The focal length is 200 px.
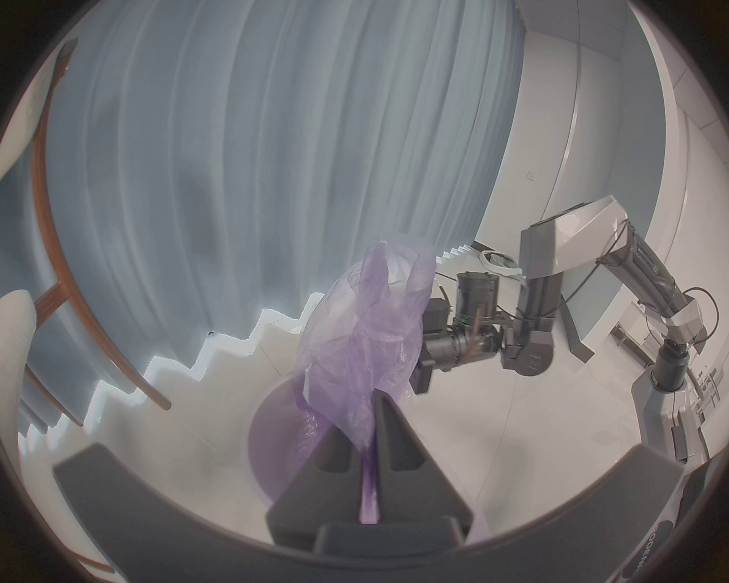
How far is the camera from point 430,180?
0.818 m

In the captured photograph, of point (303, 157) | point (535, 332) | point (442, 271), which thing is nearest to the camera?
point (535, 332)

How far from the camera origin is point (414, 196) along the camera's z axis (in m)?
0.815

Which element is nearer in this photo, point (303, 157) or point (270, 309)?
point (303, 157)

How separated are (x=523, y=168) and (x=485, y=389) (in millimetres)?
2049

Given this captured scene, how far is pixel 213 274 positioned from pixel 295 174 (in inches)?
11.89

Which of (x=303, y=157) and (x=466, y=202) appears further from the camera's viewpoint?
(x=466, y=202)

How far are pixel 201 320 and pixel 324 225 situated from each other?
47.3 cm

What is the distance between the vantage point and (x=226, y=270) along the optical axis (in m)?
0.385

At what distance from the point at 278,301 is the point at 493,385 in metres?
0.797

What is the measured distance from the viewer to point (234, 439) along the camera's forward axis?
0.326m

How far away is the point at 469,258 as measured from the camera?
66.67 inches

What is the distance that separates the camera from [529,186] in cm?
141.2

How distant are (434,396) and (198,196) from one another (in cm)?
76.2

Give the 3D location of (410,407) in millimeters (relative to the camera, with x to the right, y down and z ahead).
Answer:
(125, 315, 480)

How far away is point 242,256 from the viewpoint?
453 mm

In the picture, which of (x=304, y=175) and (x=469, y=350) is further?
(x=304, y=175)

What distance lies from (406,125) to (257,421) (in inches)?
33.64

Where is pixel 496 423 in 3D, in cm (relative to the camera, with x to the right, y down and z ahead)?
(39.7, 39.6, 45.5)

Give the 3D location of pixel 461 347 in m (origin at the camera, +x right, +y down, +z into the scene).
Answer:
(0.120, 0.070, 0.225)

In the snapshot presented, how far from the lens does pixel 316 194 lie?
1.746ft

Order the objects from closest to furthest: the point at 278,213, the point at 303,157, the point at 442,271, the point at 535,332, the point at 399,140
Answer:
1. the point at 535,332
2. the point at 303,157
3. the point at 278,213
4. the point at 399,140
5. the point at 442,271

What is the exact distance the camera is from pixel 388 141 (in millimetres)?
543
